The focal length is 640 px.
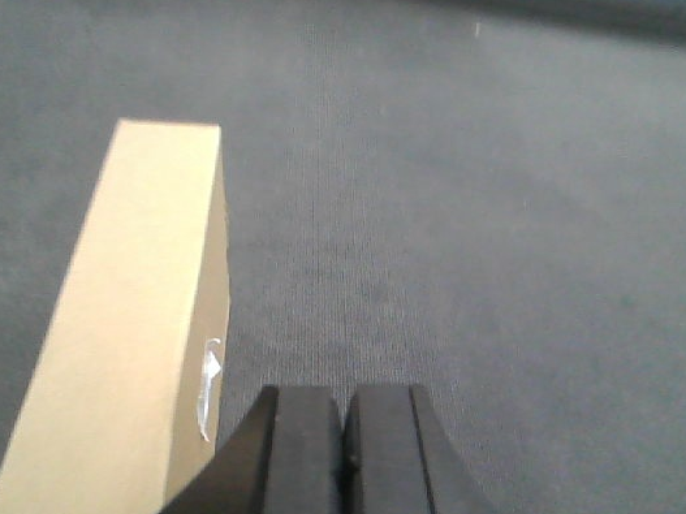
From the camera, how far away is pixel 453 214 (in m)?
0.582

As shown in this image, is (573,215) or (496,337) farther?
(573,215)

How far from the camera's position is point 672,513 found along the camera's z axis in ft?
1.387

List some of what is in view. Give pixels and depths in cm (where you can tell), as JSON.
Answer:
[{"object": "white label", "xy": [207, 384]}, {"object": "package", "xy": [125, 351], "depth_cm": 19.7}]

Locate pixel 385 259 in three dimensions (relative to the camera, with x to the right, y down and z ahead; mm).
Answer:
(35, 2, 526)

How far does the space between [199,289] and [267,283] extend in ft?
0.841

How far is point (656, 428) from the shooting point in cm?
46.7

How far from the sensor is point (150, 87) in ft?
2.035

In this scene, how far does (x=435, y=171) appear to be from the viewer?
619mm

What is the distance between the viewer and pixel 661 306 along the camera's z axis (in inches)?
21.90

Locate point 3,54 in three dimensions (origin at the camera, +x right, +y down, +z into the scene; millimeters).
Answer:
(-326, -195, 613)

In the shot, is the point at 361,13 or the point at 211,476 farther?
the point at 361,13

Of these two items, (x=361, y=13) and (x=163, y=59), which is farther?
(x=361, y=13)

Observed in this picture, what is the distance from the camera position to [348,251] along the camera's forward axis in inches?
20.61

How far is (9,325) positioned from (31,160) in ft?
0.544

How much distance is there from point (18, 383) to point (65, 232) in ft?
0.419

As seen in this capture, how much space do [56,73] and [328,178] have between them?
11.04 inches

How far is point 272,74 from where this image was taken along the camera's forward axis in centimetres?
67.8
